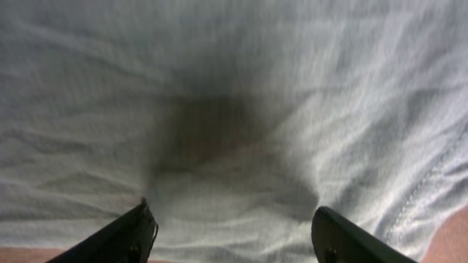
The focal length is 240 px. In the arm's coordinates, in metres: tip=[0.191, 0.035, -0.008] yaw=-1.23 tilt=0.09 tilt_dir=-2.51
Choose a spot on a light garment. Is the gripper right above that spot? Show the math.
Light garment: pixel (249, 110)
Where the gripper would land: (231, 213)
Gap right in the picture ≈ 0.006 m
Gap up in the picture ≈ 0.046 m
Picture right, in the arm's axes = (cos(yaw), sin(yaw)) = (cos(-1.23), sin(-1.23)) = (0.334, -0.942)
Picture up, in the arm's axes = (-sin(yaw), cos(yaw)) = (0.942, 0.334)
Move = gap right * picture right + gap up * picture up = 0.006 * (0.334, -0.942) + 0.046 * (0.942, 0.334) = (0.045, 0.010) m
Goal = tip + move = (0.191, 0.035) + (0.045, 0.010) = (0.236, 0.045) m
Length of the move = sqrt(0.045^2 + 0.010^2) = 0.046 m
Lined up (within 0.02 m)? 0.046 >= 0.02, so no
